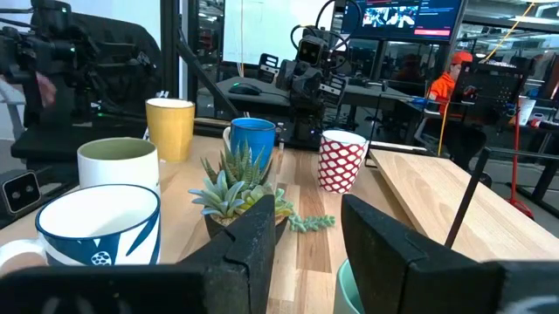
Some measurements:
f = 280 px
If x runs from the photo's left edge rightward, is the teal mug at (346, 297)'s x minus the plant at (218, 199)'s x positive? Yes
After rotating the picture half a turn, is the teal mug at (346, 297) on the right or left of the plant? Left
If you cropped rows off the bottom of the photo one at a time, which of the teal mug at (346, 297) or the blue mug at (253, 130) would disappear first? The teal mug
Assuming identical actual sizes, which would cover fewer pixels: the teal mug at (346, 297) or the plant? The plant
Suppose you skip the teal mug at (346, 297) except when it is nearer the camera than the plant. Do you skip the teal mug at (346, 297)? No
